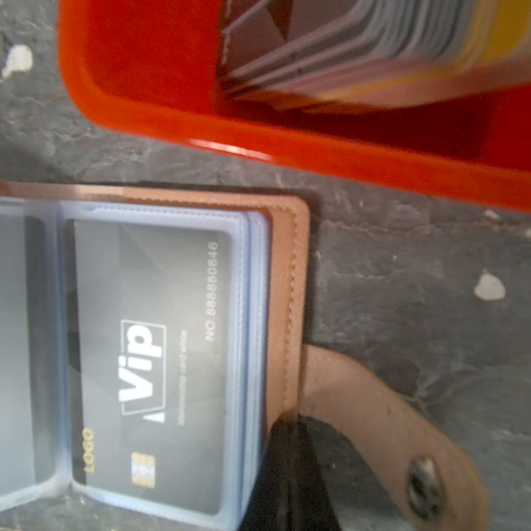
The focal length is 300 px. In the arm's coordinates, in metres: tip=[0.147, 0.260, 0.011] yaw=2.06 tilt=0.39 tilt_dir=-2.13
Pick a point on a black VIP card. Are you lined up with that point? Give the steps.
Black VIP card: pixel (146, 277)
Going straight down, the gripper lands at: (288, 428)
Gap right in the image ≈ -0.040 m
Gap up in the image ≈ 0.048 m
Image right, in the arm's axes = (cos(yaw), sin(yaw)) = (cos(2.06), sin(2.06)) = (-0.470, 0.883)
Image up, in the arm's axes = (-sin(yaw), cos(yaw)) = (-0.883, -0.470)
Move = gap right · image right + gap up · image up = -0.040 · (-0.470, 0.883) + 0.048 · (-0.883, -0.470) = (-0.024, -0.058) m
New position = tip + move = (0.147, 0.260) + (-0.024, -0.058) = (0.123, 0.202) m
Distance to move = √((-0.024)² + (-0.058)²) = 0.063 m
Lined up (within 0.02 m)? 0.063 ≥ 0.02, so no
